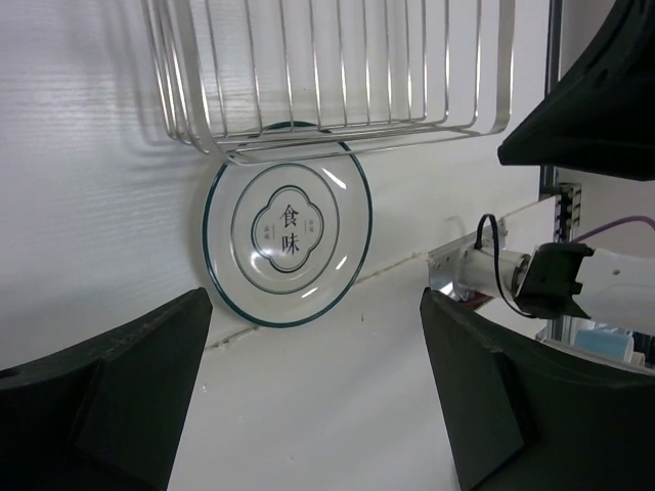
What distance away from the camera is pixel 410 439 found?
1.812 ft

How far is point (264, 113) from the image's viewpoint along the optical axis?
0.326 metres

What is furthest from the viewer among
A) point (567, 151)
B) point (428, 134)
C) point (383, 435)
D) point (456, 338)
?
point (383, 435)

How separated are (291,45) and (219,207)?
14.8 centimetres

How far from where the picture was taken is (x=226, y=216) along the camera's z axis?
31.6 cm

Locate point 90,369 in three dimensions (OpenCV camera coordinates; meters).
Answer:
(-0.045, 0.023, 0.074)

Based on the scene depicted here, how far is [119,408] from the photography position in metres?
0.083

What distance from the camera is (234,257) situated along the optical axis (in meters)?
0.327

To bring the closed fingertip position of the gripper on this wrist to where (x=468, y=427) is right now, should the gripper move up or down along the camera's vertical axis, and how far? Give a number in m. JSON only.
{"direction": "down", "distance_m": 0.026}

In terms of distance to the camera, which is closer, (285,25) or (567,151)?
(567,151)

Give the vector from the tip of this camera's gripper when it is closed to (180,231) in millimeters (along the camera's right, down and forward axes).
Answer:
(-105, -29, 148)

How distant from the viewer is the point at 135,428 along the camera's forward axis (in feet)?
0.296

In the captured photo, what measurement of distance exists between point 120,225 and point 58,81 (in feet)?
0.303

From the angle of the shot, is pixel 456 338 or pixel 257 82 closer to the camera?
pixel 456 338

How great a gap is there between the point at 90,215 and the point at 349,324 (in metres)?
0.267

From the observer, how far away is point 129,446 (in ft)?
0.288

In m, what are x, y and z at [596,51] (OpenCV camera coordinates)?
(0.123, -0.091, 0.185)

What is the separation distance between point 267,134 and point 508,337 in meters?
0.278

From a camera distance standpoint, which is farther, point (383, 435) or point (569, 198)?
point (569, 198)

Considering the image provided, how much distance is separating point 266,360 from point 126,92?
242mm

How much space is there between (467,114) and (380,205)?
196mm

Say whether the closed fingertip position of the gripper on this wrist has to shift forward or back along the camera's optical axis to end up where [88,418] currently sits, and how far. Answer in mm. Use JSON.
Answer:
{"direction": "back", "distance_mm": 76}

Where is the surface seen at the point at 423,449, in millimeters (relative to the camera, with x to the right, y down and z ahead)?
(134, 296, 579)

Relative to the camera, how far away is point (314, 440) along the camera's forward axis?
42.2cm

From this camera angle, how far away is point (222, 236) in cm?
31.5

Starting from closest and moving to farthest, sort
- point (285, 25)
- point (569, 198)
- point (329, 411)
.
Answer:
point (285, 25) < point (329, 411) < point (569, 198)

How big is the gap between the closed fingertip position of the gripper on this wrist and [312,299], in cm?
23.7
